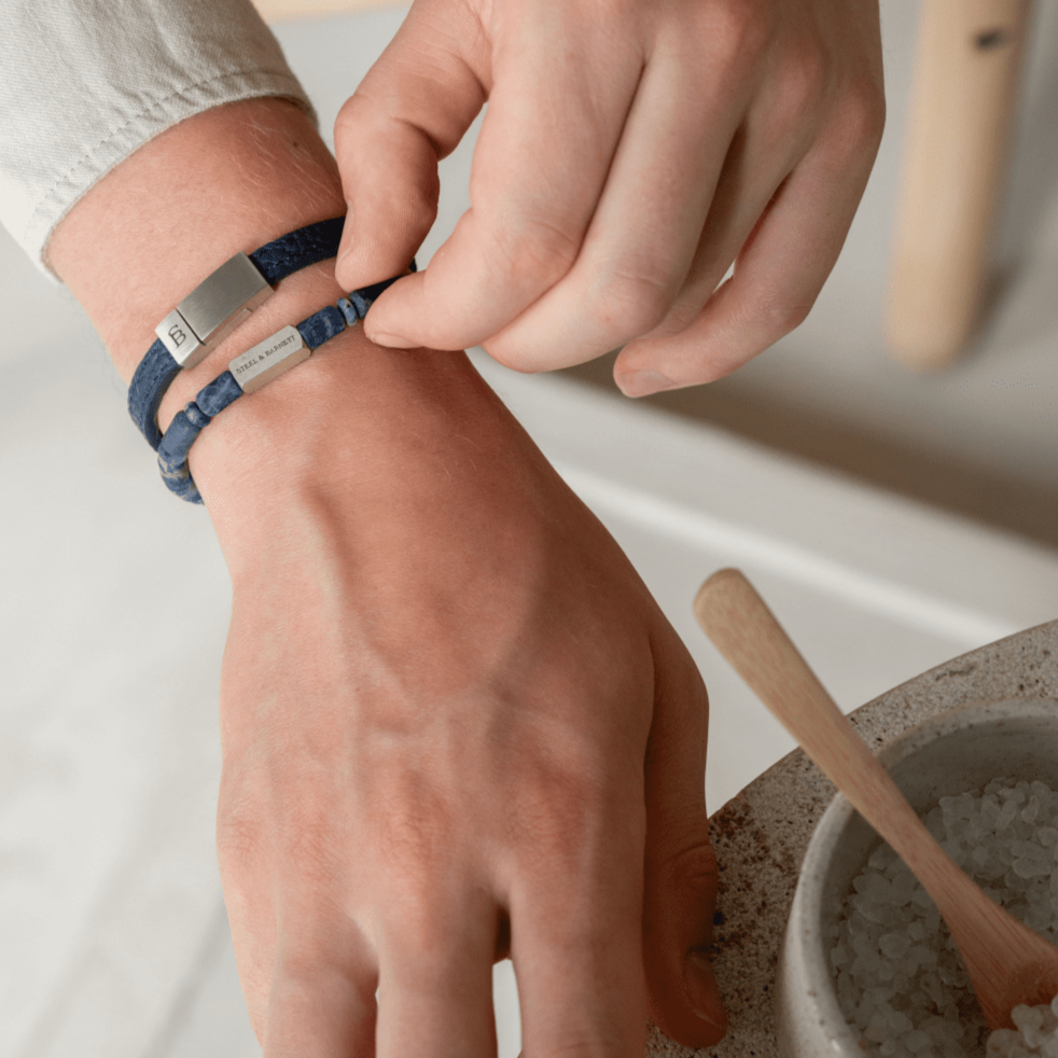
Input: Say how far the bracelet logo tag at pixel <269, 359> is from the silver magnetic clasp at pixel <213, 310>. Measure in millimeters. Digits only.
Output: 15
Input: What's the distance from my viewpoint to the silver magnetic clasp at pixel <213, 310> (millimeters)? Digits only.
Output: 307
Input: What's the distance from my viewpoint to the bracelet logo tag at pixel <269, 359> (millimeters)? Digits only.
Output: 308
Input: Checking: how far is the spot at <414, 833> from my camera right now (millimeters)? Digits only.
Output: 268
